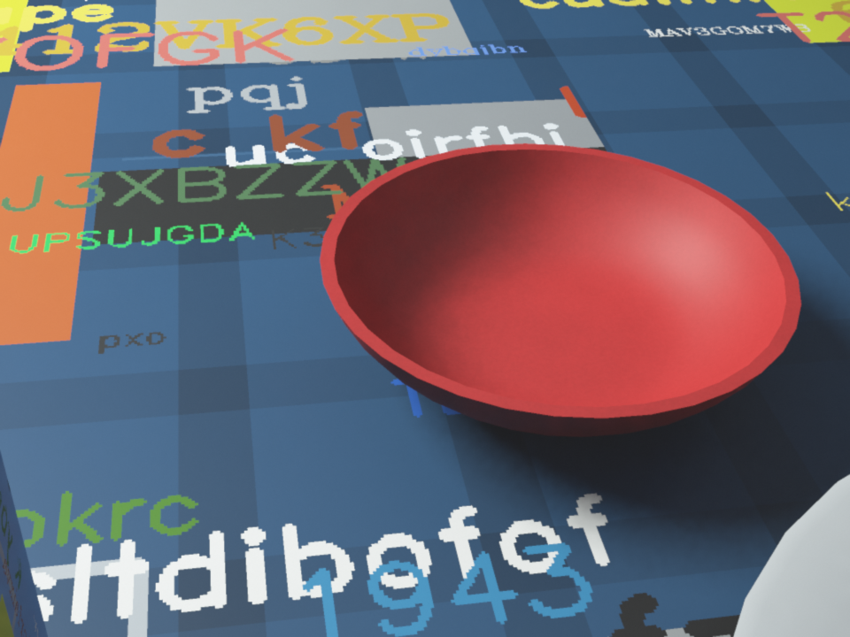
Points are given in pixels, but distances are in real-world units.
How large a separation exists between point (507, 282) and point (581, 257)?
0.069 ft

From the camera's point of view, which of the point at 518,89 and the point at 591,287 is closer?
the point at 591,287

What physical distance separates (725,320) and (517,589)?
0.277 feet

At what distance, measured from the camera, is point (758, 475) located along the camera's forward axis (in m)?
0.229

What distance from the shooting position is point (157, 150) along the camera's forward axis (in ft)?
1.064

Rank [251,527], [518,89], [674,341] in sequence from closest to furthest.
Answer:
[251,527] < [674,341] < [518,89]

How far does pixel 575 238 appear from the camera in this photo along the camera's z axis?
0.283m

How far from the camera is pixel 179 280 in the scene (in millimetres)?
275

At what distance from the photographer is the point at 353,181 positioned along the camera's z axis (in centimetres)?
31.5

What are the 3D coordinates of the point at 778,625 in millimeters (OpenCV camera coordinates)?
(56, 48, 180)

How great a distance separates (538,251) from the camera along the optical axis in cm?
28.1

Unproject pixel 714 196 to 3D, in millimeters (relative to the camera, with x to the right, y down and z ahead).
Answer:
(68, -29, 269)

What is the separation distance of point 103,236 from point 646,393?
14.1cm

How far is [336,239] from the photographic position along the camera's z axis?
248 millimetres

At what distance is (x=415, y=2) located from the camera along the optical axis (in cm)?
41.9

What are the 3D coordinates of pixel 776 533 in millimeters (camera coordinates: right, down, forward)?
(67, 41, 217)

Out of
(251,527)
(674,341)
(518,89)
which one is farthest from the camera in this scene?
(518,89)

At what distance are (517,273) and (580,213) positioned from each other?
0.078ft

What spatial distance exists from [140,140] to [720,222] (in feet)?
0.543

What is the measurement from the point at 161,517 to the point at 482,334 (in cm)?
8.2

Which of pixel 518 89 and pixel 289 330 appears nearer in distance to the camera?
pixel 289 330

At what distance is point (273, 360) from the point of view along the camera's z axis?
0.828ft

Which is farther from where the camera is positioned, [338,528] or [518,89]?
[518,89]
